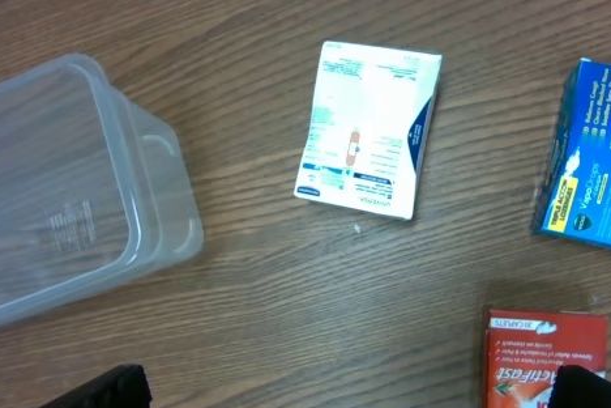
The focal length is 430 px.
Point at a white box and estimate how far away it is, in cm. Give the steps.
Position in the image: (377, 80)
Edges: (352, 207), (383, 48)
Apparent span = sqrt((383 - 352)**2 + (207 - 48)**2) = 162 px
Physical span ~ 10.7 cm
Depth = focal length * physical span / apparent span = 430 * 10.7 / 162 = 28.4 cm
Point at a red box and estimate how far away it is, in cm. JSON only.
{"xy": [537, 341], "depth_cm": 26.3}
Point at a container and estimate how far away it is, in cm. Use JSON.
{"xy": [64, 216], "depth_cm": 35.6}
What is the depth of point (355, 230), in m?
0.316
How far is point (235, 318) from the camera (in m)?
0.327
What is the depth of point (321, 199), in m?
0.283
